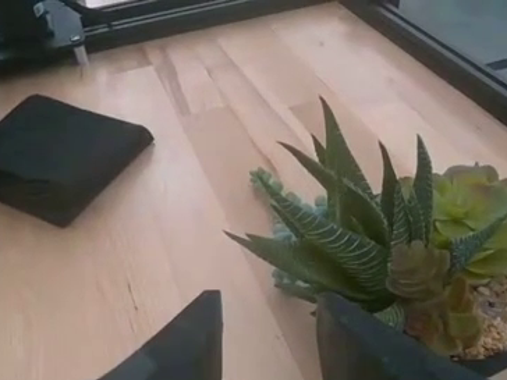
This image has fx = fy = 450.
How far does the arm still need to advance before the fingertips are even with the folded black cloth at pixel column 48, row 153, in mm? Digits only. 234
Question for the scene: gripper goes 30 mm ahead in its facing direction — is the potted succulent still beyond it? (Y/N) Y
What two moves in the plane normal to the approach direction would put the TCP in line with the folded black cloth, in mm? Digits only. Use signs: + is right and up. (-139, 6)
